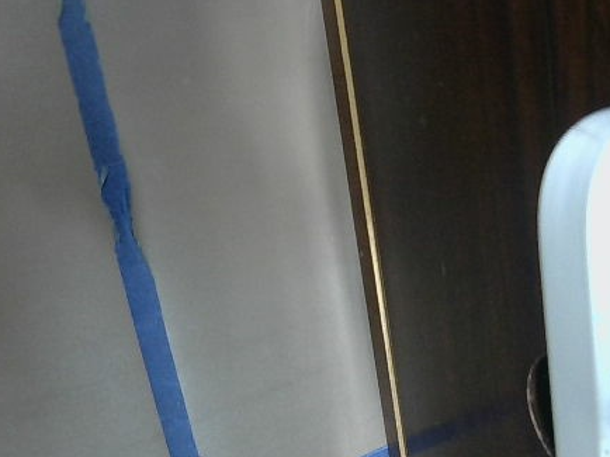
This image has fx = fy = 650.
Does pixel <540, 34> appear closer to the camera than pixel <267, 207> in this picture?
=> yes
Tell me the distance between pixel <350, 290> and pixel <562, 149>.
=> Best guess: 16.4 cm.
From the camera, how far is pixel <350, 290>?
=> Roughly 27.4 cm.
